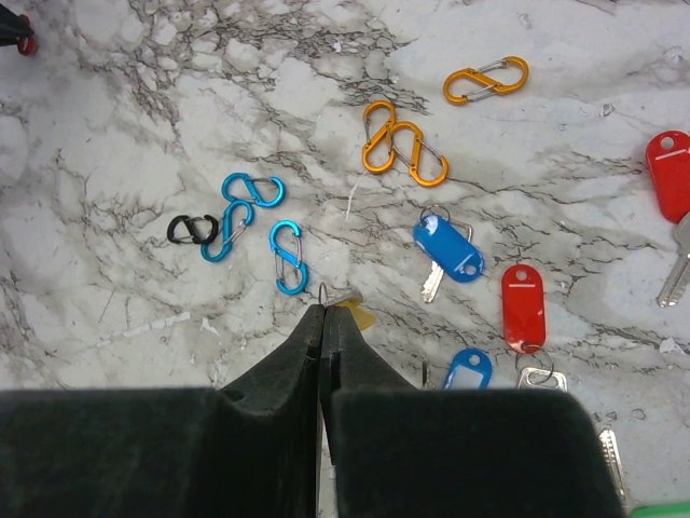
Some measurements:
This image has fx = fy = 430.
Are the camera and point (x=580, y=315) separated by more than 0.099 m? yes
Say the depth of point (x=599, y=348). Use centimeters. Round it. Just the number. 22
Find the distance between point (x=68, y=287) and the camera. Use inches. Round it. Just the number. 14
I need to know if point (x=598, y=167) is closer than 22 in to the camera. yes
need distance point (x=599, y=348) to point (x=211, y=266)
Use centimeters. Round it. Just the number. 25
